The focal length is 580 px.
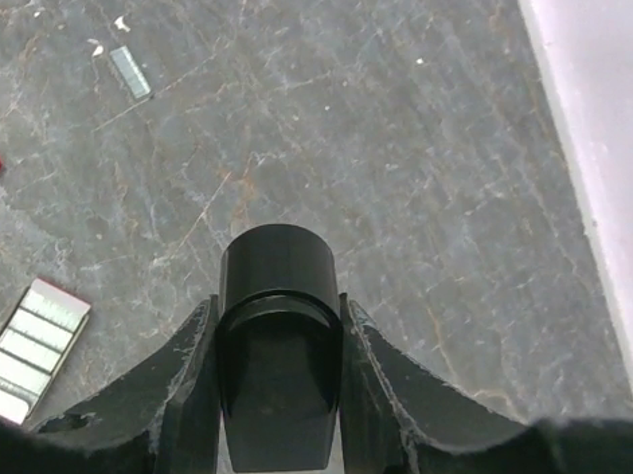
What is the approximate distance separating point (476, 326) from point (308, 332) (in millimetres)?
373

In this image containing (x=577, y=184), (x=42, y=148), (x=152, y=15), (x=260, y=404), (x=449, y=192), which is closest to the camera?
(x=260, y=404)

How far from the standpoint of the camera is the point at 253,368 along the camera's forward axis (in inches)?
4.85

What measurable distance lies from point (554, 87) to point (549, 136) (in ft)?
0.155

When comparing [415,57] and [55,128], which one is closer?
[55,128]

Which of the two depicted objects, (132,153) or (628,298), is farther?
(628,298)

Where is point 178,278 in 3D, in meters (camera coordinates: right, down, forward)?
(-0.091, 0.027, 0.377)

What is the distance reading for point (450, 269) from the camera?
46.3cm

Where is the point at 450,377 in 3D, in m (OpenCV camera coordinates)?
(0.103, 0.109, 0.451)

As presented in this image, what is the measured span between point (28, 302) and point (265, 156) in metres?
0.182

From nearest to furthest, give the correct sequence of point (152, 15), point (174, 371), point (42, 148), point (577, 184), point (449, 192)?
1. point (174, 371)
2. point (42, 148)
3. point (152, 15)
4. point (449, 192)
5. point (577, 184)

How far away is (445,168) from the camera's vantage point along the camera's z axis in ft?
1.553

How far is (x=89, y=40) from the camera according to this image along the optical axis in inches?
14.66

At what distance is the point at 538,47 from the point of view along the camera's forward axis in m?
0.531

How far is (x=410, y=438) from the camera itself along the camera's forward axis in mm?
66

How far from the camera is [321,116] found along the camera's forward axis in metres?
0.434

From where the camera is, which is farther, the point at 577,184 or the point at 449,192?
the point at 577,184

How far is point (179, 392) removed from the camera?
85mm

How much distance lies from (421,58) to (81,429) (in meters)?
0.457

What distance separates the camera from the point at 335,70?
443mm

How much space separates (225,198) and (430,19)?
0.777 ft

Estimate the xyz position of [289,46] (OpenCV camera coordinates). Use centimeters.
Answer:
(-2.0, -14.1, 43.1)

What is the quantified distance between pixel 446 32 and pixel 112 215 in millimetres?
312
